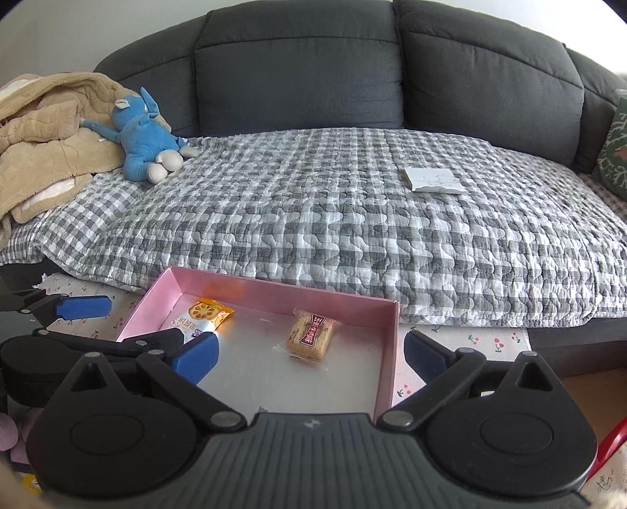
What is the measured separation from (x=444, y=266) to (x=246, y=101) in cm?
64.0

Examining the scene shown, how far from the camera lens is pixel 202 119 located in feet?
2.32

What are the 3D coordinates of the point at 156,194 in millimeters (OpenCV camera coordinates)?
(-273, -127, 457)

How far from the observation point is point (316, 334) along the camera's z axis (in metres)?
0.26

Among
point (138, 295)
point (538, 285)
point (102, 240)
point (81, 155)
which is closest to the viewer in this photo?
point (538, 285)

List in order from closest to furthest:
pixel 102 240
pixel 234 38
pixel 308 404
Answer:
pixel 308 404 < pixel 102 240 < pixel 234 38

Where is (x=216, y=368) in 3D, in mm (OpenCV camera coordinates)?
(-92, 100, 262)

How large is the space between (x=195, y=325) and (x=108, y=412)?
0.25m

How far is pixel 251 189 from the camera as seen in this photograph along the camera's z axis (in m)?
0.42

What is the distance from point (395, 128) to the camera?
67.6 cm

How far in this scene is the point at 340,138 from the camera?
23.20 inches

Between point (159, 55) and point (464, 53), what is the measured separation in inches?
35.50

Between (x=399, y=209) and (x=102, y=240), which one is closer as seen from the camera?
(x=399, y=209)

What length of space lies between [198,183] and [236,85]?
0.37 meters

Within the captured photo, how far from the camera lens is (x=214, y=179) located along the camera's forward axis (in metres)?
0.48

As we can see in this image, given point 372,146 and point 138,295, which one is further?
point 372,146

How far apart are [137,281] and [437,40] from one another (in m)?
0.84

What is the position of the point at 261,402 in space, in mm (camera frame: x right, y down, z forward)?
(-43, 121, 236)

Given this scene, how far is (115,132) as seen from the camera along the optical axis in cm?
60.7

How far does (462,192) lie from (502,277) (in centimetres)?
13.7

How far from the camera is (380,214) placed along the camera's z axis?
12.74 inches

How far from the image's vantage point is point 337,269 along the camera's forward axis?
0.30 metres

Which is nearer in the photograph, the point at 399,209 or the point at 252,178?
the point at 399,209
